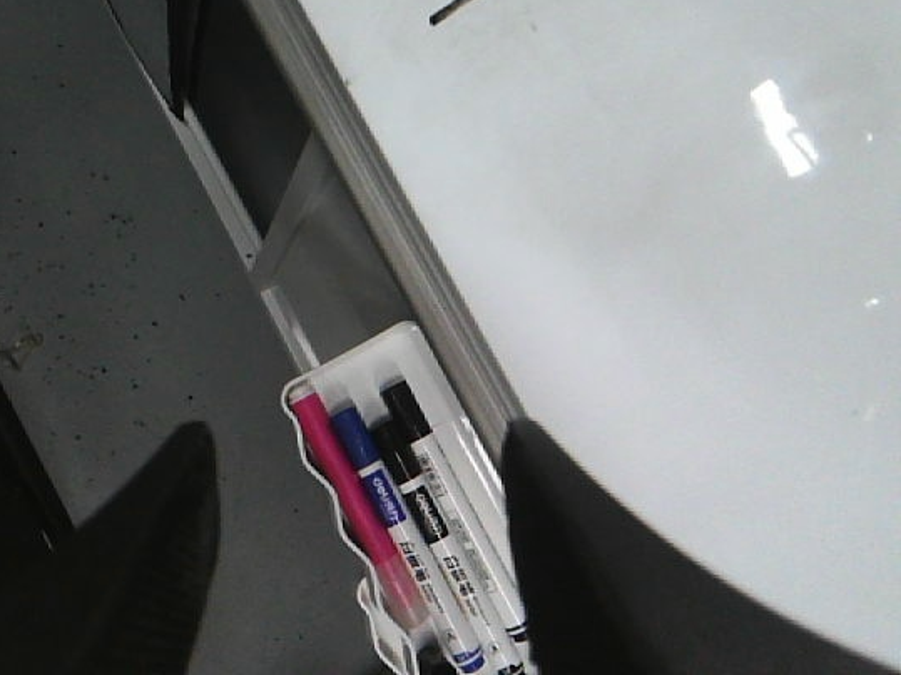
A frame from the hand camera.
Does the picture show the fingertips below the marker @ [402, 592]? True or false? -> false
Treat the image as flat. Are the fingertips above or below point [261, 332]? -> below
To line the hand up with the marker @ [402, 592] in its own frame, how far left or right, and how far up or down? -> right 1.7 centimetres / down 23.3 centimetres
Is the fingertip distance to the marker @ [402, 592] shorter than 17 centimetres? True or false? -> false
